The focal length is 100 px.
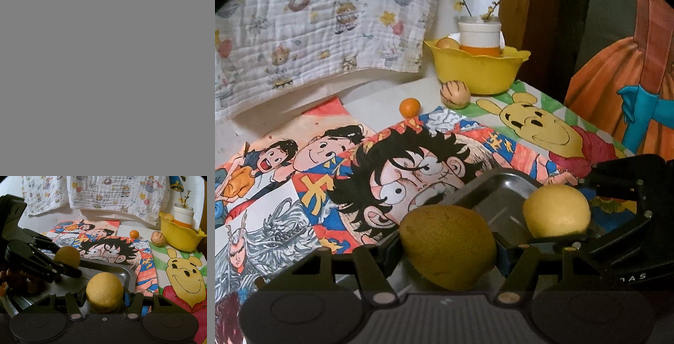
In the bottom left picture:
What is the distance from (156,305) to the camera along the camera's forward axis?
0.065 meters

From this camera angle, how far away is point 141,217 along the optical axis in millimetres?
364

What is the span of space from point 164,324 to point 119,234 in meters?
0.372

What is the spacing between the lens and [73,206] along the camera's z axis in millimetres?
374

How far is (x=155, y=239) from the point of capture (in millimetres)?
281

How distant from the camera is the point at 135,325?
1.86 inches

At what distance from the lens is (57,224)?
1.635 ft

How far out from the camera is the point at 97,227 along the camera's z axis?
43.6cm

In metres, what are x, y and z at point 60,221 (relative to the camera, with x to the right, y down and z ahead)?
(-0.287, -0.282, 0.534)

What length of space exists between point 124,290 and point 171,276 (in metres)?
0.160

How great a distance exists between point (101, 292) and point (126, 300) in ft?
0.101

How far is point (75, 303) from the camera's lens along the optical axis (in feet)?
0.239

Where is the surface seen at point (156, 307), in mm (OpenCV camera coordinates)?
(40, 33, 63)

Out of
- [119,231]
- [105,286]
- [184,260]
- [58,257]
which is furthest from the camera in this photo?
[119,231]

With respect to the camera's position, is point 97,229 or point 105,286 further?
point 97,229

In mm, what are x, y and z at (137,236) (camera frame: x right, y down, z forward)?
(117, -102, 328)

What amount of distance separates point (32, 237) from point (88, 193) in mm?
349

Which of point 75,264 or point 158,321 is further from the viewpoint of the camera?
point 75,264

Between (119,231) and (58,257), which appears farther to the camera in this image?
(119,231)

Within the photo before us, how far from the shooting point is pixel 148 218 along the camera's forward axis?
35.7 cm

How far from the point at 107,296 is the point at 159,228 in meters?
0.449

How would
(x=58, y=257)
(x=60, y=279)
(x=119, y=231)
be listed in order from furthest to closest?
(x=119, y=231), (x=60, y=279), (x=58, y=257)

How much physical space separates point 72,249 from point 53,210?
0.521 m
